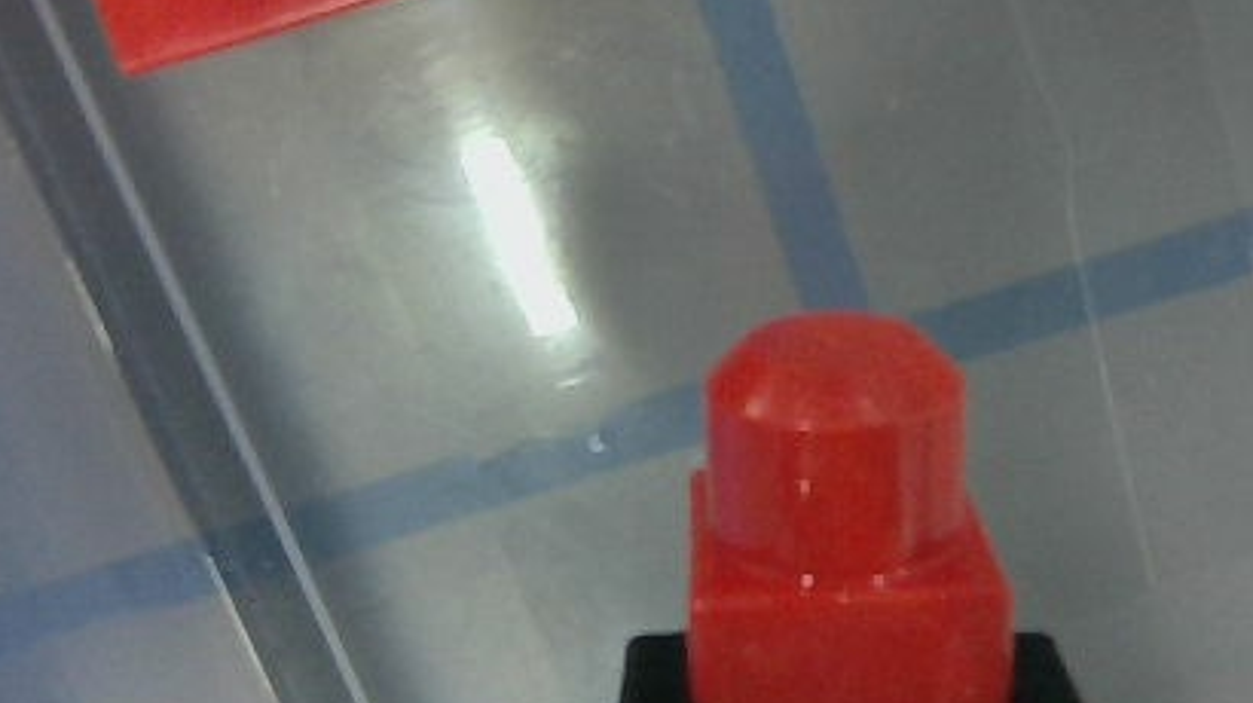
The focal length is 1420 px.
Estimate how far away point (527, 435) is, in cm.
21.2
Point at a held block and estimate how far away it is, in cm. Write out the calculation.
Location: (851, 698)
Endpoints: (692, 628), (1010, 628)
Apparent size = 1010 − 692 = 318 px
Actual size ≈ 3.0 cm
Distance = focal length × actual size / apparent size = 1420 × 3.0 / 318 = 13.4 cm
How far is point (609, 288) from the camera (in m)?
0.208
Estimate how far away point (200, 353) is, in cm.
20.9
